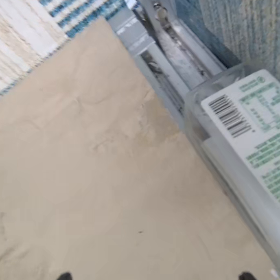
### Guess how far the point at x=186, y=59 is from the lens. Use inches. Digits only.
10.5

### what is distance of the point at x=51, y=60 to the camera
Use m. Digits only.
0.295

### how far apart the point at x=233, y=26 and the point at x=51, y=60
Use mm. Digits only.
188

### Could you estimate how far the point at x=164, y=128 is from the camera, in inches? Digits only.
8.2

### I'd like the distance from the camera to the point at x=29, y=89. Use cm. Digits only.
29.1

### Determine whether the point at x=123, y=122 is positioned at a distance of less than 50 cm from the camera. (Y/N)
Y

